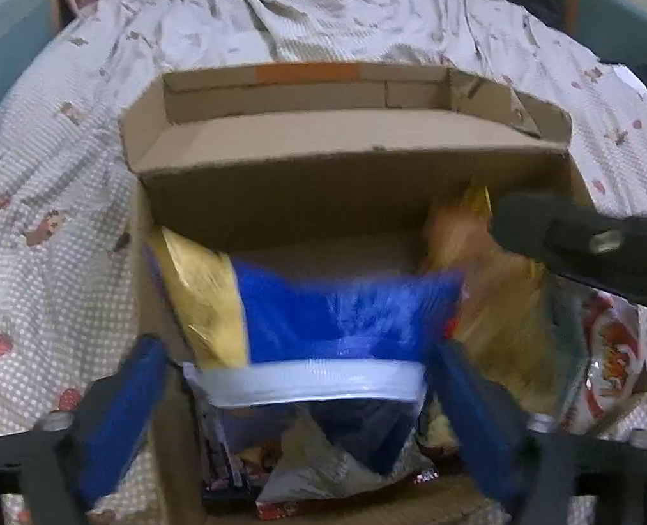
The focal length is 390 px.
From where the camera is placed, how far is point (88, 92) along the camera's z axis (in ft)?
1.372

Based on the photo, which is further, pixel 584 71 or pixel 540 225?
pixel 584 71

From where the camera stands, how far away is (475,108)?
0.333m

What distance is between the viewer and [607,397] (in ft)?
0.494

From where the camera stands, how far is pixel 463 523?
19.2 cm

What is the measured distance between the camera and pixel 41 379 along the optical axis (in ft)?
0.732

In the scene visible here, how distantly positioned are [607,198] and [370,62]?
12.42 inches

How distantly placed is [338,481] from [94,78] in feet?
1.848

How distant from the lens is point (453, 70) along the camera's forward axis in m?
0.356

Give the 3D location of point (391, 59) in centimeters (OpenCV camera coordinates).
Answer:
(10.2, -29.2, 51.0)

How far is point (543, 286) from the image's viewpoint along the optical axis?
17.7 cm

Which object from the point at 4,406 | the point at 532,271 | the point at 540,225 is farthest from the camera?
the point at 4,406

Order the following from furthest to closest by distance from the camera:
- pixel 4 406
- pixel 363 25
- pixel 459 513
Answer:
pixel 363 25
pixel 4 406
pixel 459 513

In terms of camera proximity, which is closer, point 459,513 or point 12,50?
point 459,513

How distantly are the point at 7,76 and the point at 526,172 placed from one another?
597 millimetres

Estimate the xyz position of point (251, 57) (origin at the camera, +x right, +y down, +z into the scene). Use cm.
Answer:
(-10.7, -31.1, 53.5)

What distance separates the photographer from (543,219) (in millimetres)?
111

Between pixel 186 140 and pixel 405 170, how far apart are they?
0.455 ft

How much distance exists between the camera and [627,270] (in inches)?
3.28

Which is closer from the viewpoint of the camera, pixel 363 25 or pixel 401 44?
pixel 401 44

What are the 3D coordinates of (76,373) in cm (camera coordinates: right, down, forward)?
(-17.3, 8.2, 23.2)

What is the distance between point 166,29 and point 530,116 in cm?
62.7

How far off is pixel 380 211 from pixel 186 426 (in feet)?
0.588
